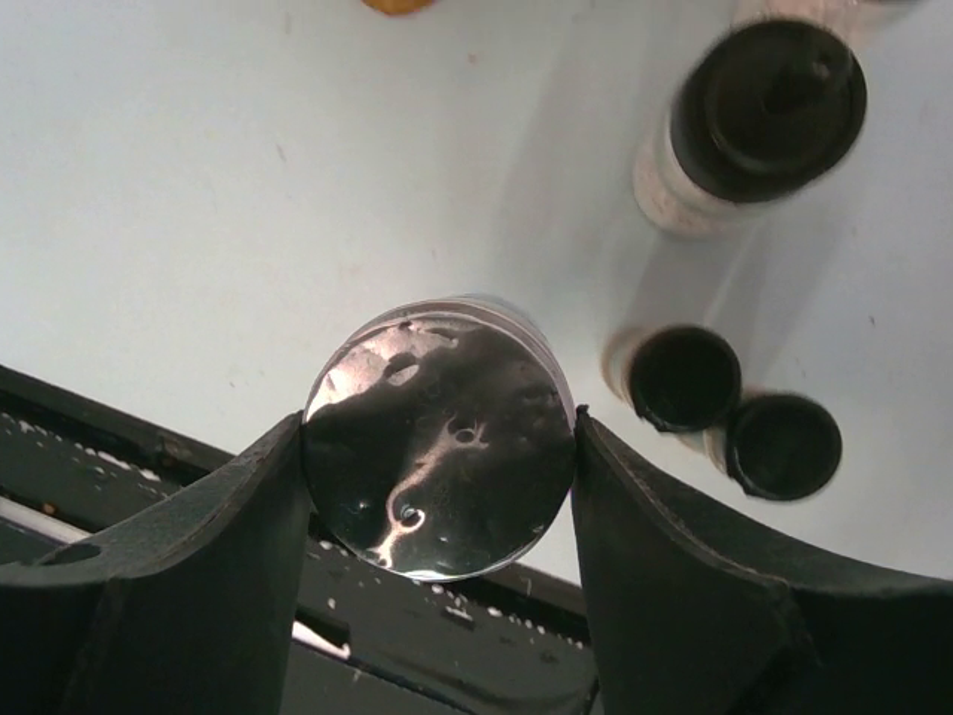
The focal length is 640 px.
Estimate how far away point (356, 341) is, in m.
0.131
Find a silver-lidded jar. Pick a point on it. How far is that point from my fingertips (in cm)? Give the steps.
Where the fingertips would meet: at (442, 430), depth ≈ 14.9 cm
Silver-lidded jar: at (441, 408), depth ≈ 12.9 cm
Forward = object depth - fingertip depth = 12.9 - 14.9 = -2.0 cm
Right of the fingertips ≈ 0.0 cm
Down from the fingertips ≈ -0.7 cm
Distance = √(forward² + right² + down²) = √((-2.0)² + 0.0² + (-0.7)²) = 2.1 cm
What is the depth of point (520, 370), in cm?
12.9
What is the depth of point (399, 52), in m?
0.345
